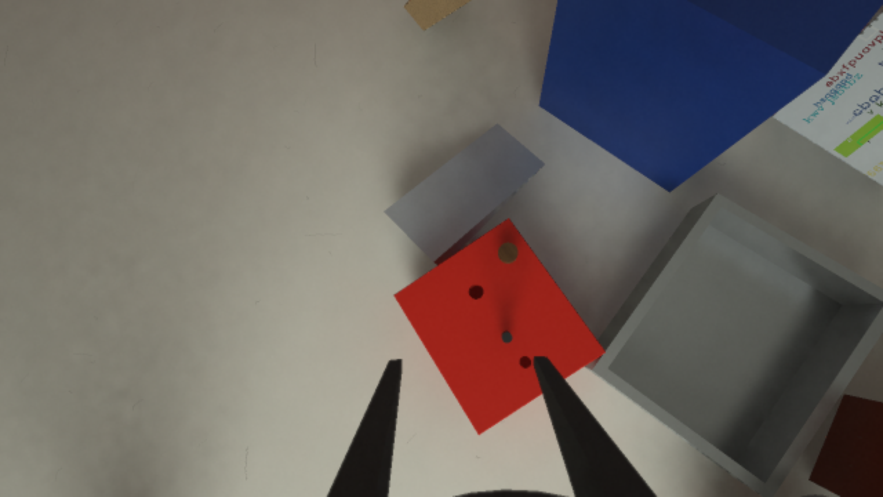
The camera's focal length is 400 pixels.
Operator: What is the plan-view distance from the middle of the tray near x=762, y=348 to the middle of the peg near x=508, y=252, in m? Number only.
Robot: 0.134
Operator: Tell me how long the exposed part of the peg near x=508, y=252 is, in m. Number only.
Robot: 0.006
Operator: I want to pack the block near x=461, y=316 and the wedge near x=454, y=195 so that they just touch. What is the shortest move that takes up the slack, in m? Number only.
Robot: 0.008
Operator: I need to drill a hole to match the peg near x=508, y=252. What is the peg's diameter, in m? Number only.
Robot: 0.011
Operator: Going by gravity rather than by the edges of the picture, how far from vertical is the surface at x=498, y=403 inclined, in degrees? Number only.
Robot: 90
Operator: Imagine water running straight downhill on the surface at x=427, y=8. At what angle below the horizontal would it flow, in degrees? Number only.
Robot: 90
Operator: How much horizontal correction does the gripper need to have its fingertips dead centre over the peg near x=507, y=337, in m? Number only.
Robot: 0.018
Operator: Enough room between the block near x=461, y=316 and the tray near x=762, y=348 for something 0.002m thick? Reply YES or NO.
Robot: YES
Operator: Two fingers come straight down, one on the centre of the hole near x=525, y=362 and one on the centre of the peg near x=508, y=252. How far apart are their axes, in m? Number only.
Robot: 0.059
